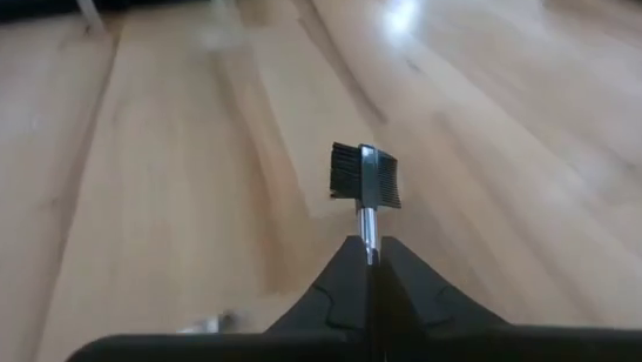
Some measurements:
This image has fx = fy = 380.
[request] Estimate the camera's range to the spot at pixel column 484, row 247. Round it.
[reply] About 13 cm
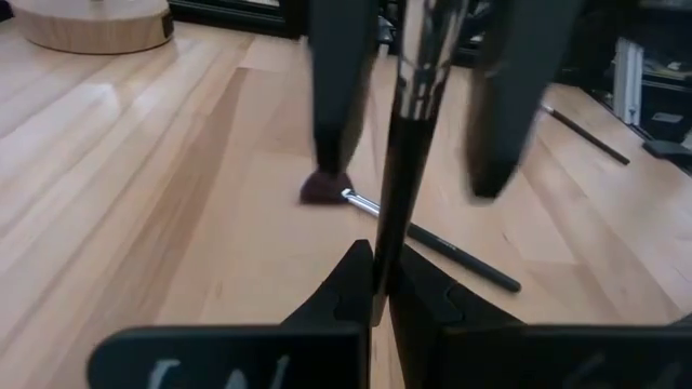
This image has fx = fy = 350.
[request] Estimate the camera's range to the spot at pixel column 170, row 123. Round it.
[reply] About 27 cm
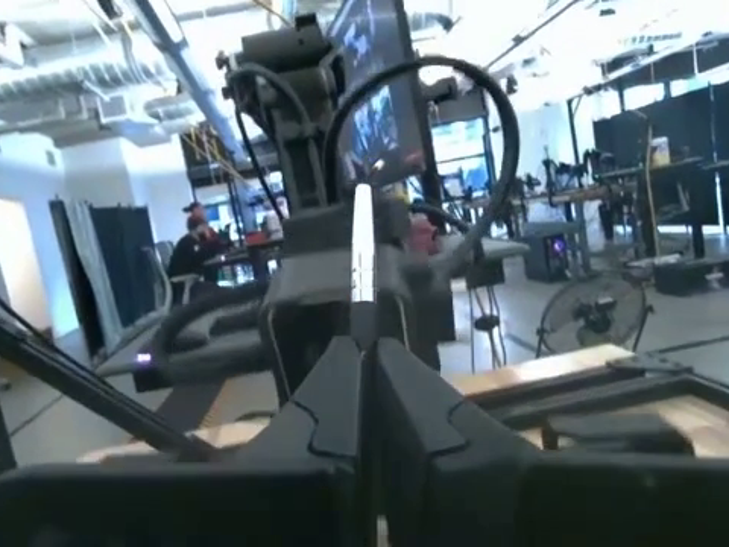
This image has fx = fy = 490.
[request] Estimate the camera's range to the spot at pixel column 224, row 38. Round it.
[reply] About 372 cm
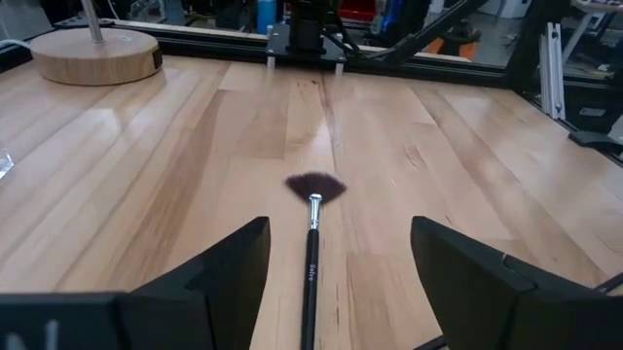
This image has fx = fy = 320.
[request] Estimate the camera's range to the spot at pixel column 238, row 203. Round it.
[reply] About 24 cm
